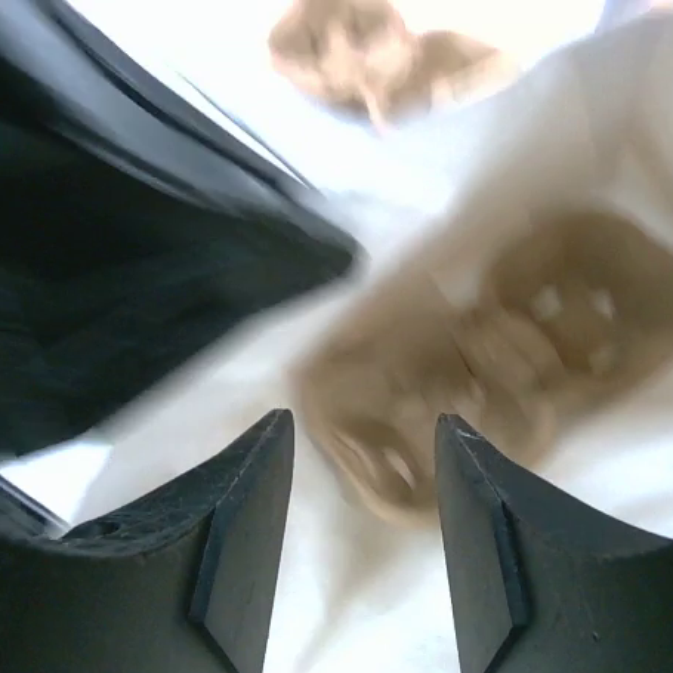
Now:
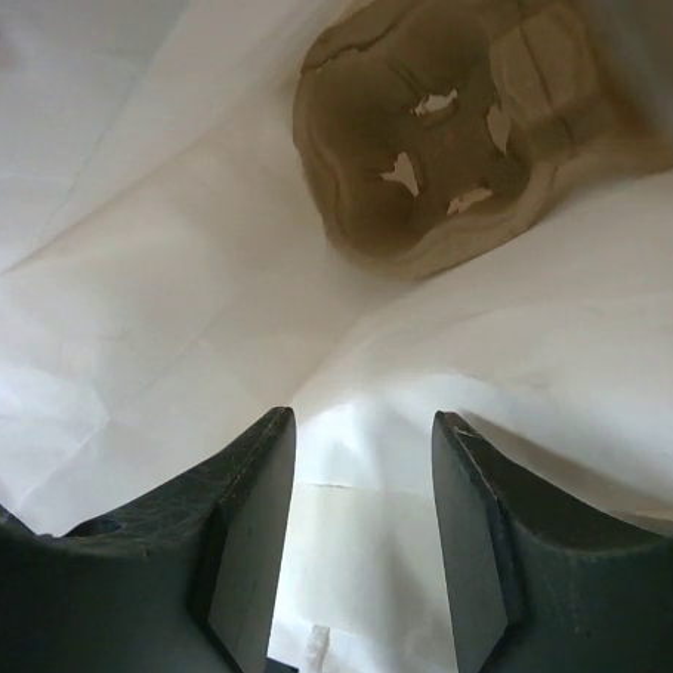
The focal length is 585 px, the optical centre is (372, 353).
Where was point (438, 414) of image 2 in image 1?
moved
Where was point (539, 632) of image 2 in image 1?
on the gripper
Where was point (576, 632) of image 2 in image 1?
on the gripper
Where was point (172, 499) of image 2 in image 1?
on the gripper
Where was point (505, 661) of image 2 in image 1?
on the gripper
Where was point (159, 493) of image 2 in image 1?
on the gripper
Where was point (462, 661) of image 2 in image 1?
on the gripper
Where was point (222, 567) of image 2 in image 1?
on the gripper
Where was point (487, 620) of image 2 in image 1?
on the gripper
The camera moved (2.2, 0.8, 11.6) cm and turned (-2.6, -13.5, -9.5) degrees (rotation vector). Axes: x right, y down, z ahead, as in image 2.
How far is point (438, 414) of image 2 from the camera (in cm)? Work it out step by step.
Match in image 1: it moved, so can't triangulate
Estimated depth ~ 14.1 cm
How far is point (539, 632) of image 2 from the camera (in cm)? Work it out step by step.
Match in image 1: it moves with the camera, so can't triangulate
Estimated depth ~ 6.1 cm
